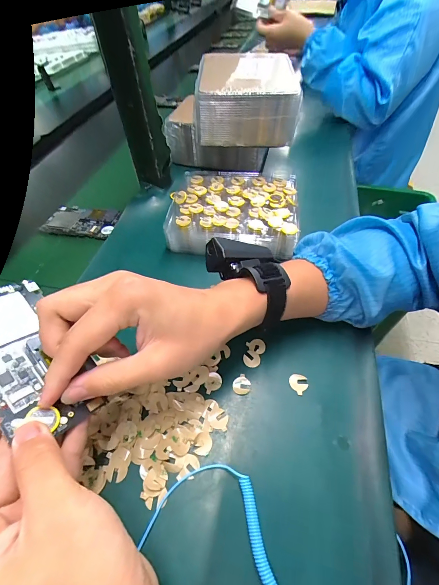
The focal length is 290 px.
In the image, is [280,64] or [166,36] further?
[166,36]

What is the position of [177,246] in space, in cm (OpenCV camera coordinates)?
(-5.7, -6.2, 38.8)

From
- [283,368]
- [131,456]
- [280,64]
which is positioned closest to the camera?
[131,456]

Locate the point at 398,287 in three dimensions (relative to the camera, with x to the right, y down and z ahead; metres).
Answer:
(0.178, -0.005, 0.286)

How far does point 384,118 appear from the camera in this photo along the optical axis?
660 millimetres

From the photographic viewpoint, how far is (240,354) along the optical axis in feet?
0.98

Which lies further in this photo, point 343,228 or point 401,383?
point 401,383

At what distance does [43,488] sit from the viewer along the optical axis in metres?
0.14

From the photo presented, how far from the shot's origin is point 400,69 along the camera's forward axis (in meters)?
0.58

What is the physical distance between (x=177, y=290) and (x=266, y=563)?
0.20 m

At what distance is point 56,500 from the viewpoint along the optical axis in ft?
0.46

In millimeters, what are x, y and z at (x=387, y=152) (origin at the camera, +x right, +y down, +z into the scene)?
(430, -358, 733)

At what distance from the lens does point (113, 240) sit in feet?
1.41

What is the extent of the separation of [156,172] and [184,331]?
0.35m

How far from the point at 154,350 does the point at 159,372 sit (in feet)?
0.05

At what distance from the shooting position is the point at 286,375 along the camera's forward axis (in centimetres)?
28.4

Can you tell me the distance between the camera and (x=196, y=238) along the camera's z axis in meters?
0.38

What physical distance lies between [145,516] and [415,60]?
89.8cm

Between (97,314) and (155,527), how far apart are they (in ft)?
0.54

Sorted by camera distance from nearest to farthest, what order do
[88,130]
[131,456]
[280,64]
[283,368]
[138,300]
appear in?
[138,300]
[131,456]
[283,368]
[280,64]
[88,130]

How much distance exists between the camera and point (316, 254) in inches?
11.26

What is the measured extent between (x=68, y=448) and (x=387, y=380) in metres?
0.43

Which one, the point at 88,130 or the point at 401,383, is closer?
the point at 401,383
